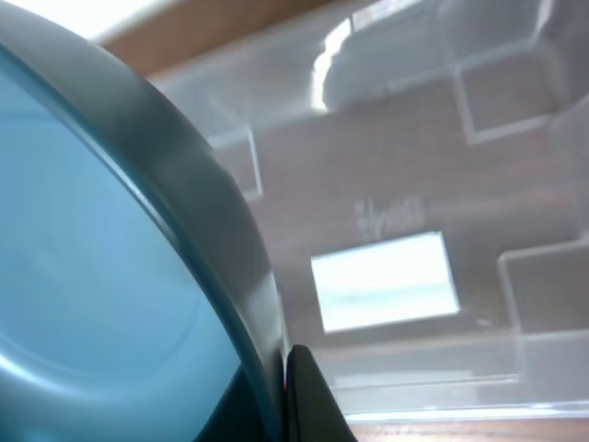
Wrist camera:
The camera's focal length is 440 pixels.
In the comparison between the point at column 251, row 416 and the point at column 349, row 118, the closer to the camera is the point at column 251, row 416.
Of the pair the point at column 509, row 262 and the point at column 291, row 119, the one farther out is the point at column 291, row 119.
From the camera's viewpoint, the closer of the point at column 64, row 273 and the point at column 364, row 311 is the point at column 64, row 273.
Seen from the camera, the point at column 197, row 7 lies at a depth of 49.9cm.
